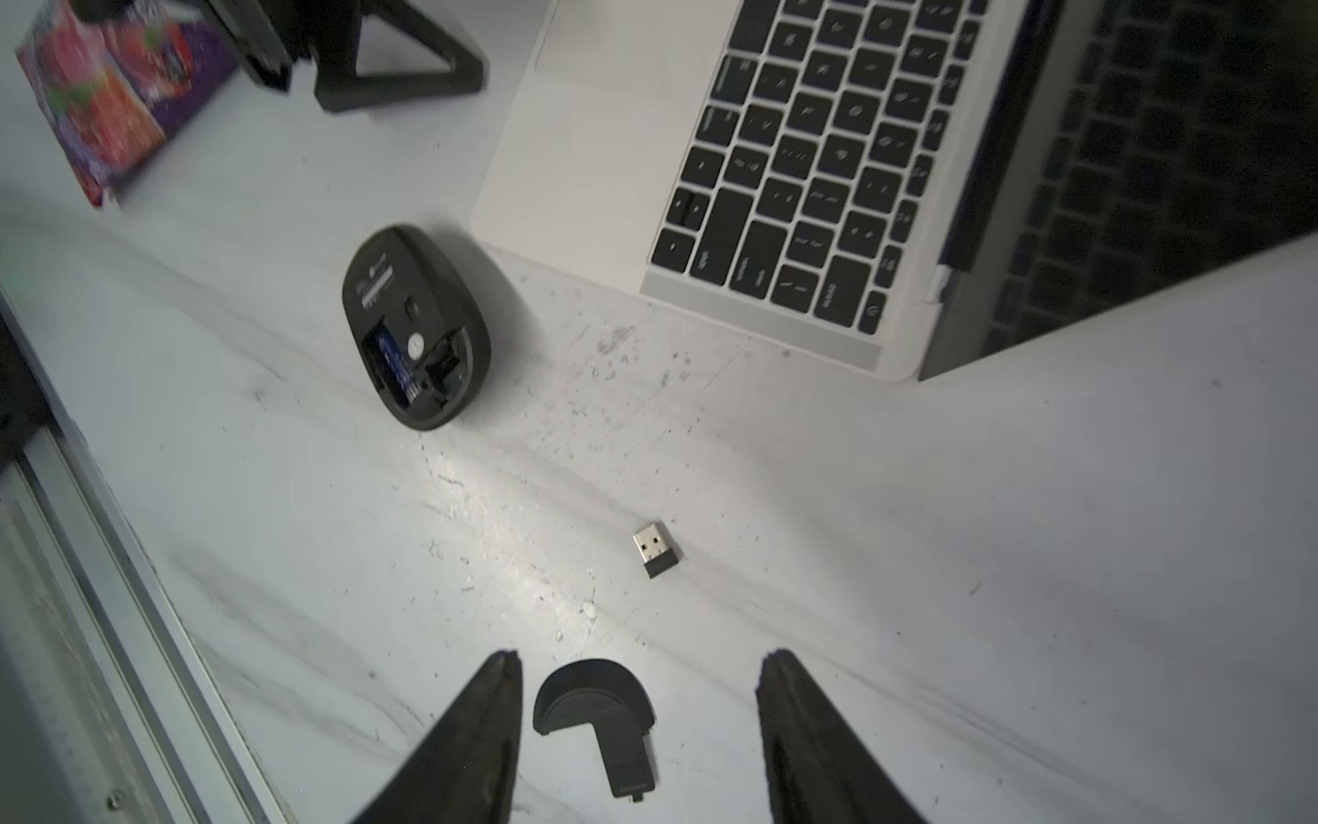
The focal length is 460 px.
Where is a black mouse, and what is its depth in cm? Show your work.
Location: (417, 327)
Opposite edges: (360, 356), (471, 295)
Size in the image = sqrt((471 - 360)**2 + (356 - 295)**2) = 127 px
Actual size ~ 6.3 cm
Distance from the camera = focal length * actual size / size in the image = 460 * 6.3 / 127 = 22.8 cm
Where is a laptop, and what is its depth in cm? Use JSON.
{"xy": [592, 142], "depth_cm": 23.7}
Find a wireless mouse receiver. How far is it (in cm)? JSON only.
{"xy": [657, 551], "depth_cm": 20.6}
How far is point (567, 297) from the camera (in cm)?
23.1
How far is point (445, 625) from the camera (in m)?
0.224
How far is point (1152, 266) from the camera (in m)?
0.183
